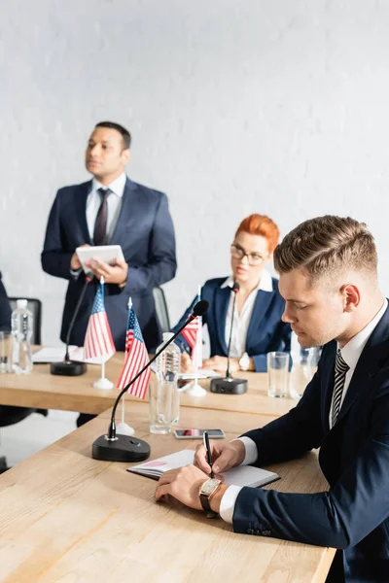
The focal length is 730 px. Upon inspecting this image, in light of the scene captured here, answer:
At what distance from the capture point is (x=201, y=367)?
9.87 feet

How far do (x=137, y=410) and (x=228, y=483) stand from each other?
2.46 feet

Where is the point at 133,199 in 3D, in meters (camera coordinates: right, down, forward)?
(-0.33, -0.51, 4.03)

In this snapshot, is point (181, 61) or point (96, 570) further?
point (181, 61)

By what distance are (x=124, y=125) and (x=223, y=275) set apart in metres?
1.18

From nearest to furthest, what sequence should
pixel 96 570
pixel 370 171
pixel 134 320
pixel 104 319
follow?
pixel 96 570 → pixel 134 320 → pixel 104 319 → pixel 370 171

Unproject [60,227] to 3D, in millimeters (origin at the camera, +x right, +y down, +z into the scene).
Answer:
(-732, -349, 4004)

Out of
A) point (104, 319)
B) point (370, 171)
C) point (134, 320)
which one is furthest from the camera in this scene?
point (370, 171)

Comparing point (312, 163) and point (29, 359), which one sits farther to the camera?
point (312, 163)

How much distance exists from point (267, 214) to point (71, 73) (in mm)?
1631

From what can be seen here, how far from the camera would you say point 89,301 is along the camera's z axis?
3.85 meters

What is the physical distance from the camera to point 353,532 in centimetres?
139

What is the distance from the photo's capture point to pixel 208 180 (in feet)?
15.4

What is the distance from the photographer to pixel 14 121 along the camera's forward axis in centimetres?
502

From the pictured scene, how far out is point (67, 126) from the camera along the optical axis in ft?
16.1

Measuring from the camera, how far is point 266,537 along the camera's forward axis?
4.66 ft

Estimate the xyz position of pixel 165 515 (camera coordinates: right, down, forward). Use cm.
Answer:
(-6, 47, 152)

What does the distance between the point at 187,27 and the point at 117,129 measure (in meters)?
1.05

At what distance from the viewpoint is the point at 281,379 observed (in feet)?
8.66

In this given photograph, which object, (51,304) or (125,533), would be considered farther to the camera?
(51,304)

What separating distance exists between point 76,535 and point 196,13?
12.8 feet

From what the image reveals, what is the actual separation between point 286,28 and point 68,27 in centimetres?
145

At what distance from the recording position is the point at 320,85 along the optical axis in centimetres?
444
